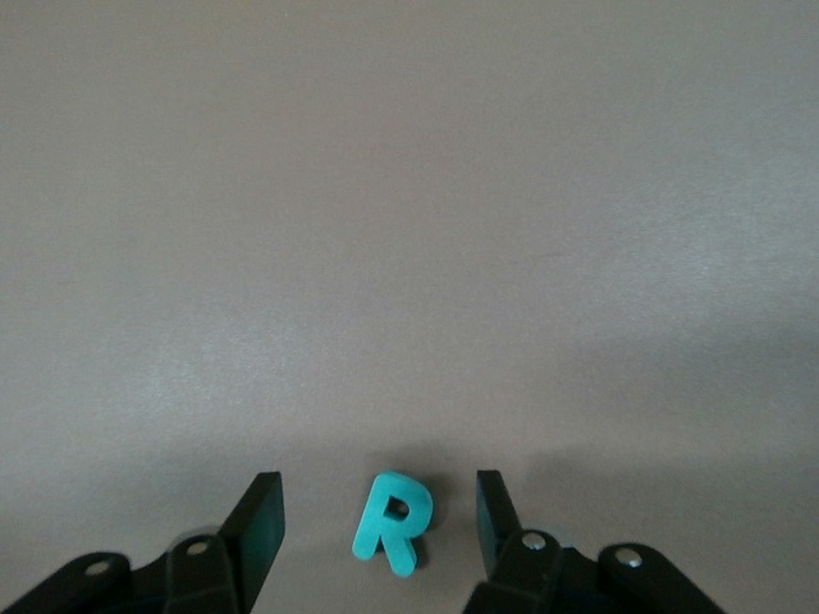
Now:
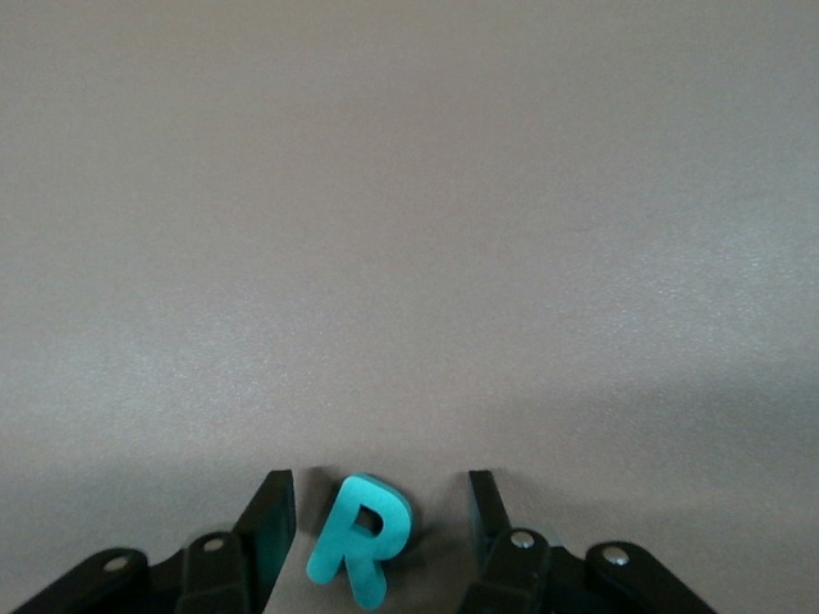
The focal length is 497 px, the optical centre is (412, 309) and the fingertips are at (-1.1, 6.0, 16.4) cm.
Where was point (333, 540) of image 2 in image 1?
[371, 523]
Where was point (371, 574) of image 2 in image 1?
[403, 550]
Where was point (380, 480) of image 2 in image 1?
[405, 473]
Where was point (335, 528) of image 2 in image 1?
[372, 514]
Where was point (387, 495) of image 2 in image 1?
[410, 486]
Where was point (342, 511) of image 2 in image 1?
[376, 499]
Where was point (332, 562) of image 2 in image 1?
[371, 541]
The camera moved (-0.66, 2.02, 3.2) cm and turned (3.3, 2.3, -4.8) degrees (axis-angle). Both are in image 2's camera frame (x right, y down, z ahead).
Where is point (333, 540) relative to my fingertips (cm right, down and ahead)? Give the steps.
Match in image 1: (371, 523)
Lens distortion: small
Corrected for the turn = (371, 523) rotated by (-3.3, -2.3, 4.8) degrees = (330, 554)
Shift in y = 554 − 540 = 14 px
Pixels from centre = 554 − 309 = 245 px
Depth = (focal length × move down − pixels from centre × move ahead) / shift = (497 × 2.02 − 245 × 3.2) / 14 = (1003.94 − 784) / 14 = 219.94 / 14 = 15.7 cm
Right of the camera = (x − centre x) × depth / focal length = (333 − 412) × 15.7 / 497 = -2.5 cm
Down from the camera = (y − centre y) × depth / focal length = (540 − 309) × 15.7 / 497 = 7.3 cm
From the fingertips = (right, down, depth) − fingertips = (-2.5, 7.3, 15.7) − (-1.1, 6.0, 16.4) = (-1.4, 1.3, -0.7) cm
Would closing now pinch that exact spot? maybe
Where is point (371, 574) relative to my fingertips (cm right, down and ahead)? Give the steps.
Match in image 1: (403, 550)
Lens distortion: small, but there's too little parallax to triangulate reliably
Estimated depth ≈ 14.9 cm
Right of the camera ≈ -1.2 cm
Down from the camera ≈ 8.1 cm
From the fingertips = (right, down, depth) − fingertips = (-1.2, 8.1, 14.9) − (-1.1, 6.0, 16.4) = (-0.1, 2.1, -1.5) cm
Would closing now pinch that exact spot? no
